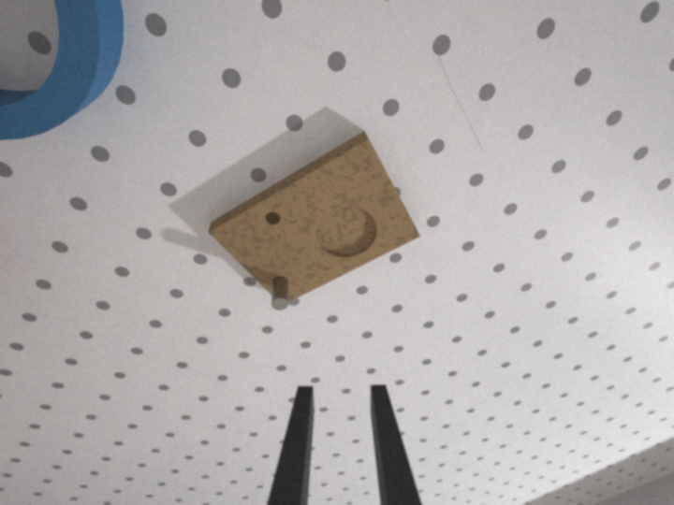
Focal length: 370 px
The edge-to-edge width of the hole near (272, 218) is 8 millimetres.
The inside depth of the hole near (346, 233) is 3 millimetres.
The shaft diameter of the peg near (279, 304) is 10 millimetres.
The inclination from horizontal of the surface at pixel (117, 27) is 90°.
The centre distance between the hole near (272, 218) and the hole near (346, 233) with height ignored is 41 millimetres.
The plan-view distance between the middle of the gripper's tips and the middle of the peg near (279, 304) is 49 millimetres.
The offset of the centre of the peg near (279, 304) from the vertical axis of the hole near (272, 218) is 45 millimetres.
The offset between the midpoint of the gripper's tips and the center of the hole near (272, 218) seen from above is 25 millimetres.
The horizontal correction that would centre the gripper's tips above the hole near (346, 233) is 18 millimetres.
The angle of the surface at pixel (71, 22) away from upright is 90°.
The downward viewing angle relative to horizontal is 52°.
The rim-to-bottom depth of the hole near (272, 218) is 5 millimetres.
